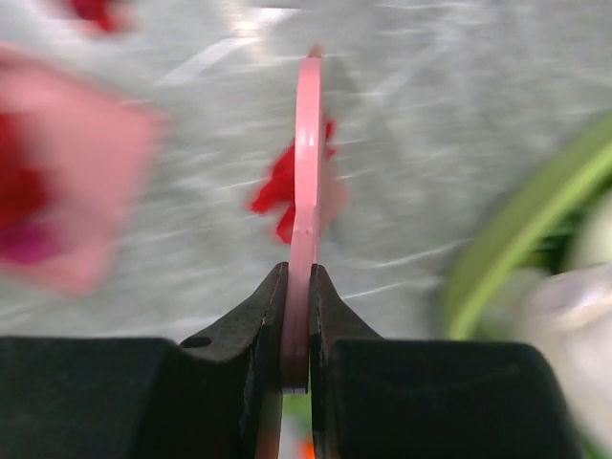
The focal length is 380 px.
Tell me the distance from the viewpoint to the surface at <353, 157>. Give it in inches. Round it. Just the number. 11
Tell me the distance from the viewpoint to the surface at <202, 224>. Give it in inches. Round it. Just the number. 11
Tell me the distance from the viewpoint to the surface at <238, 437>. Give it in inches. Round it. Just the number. 2
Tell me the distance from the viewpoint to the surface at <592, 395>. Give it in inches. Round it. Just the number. 7
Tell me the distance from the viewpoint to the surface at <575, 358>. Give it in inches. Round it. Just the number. 7
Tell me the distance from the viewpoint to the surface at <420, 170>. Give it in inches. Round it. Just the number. 11
